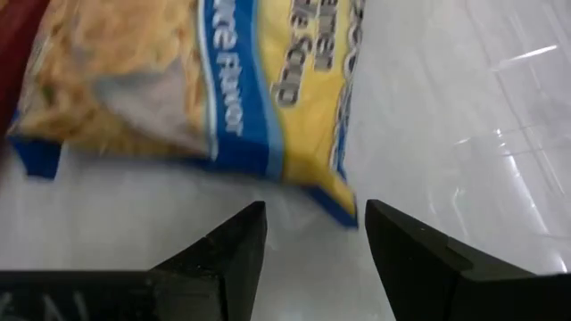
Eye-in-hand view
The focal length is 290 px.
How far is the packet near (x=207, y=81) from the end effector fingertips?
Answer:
6.0 cm
